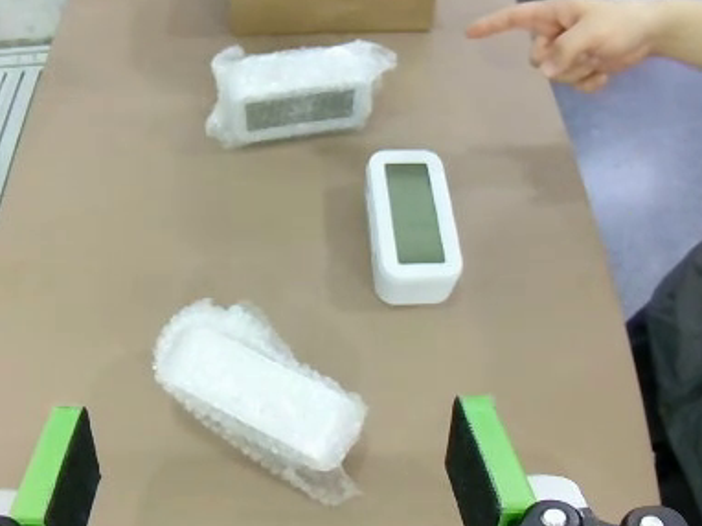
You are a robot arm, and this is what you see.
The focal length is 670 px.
### I need to know which is nearer the camera, the spot at (x=649, y=214) or the spot at (x=384, y=144). Format: JSON
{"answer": "spot at (x=384, y=144)"}

### What's the straight distance from the spot at (x=48, y=357) over to the spot at (x=465, y=203) in cm? Format: JSON
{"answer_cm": 41.2}

### What's the z-distance of the spot at (x=517, y=298) from the camera in cm? Format: JSON
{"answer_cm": 59.3}

### Of the spot at (x=495, y=114) and the spot at (x=48, y=357), which sits deeper in the scene? Format: JSON
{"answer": "spot at (x=495, y=114)"}

### Where along the depth axis is the spot at (x=320, y=504), counting from the camera in cm? Format: JSON
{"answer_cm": 48.6}

### How far into the scene is the spot at (x=465, y=203), counting from the camera in cm? Format: JSON
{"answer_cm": 64.6}

### How far is the spot at (x=320, y=504) to the spot at (x=517, y=298) in cm? Format: JSON
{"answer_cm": 25.1}

